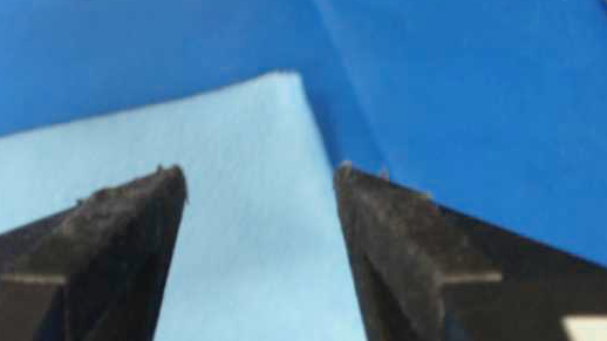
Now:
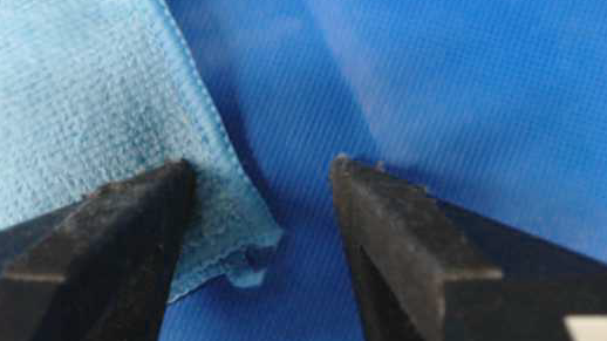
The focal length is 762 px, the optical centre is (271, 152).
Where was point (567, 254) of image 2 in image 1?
on the gripper
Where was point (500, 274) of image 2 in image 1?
on the gripper
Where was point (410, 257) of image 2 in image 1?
on the gripper
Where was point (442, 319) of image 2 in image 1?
on the gripper
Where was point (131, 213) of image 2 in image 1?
on the gripper
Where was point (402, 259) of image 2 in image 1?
on the gripper
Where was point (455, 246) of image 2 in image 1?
on the gripper
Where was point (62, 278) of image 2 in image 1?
on the gripper
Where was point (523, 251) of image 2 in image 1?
on the gripper
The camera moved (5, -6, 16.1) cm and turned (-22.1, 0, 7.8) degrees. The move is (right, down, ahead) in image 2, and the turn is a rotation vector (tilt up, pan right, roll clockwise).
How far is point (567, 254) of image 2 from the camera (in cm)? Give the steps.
Same point in image 1: it moves with the camera, so can't triangulate
Depth by eye ≈ 9.4 cm
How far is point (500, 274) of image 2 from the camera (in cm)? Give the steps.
Same point in image 1: it moves with the camera, so can't triangulate
Depth by eye ≈ 8.7 cm
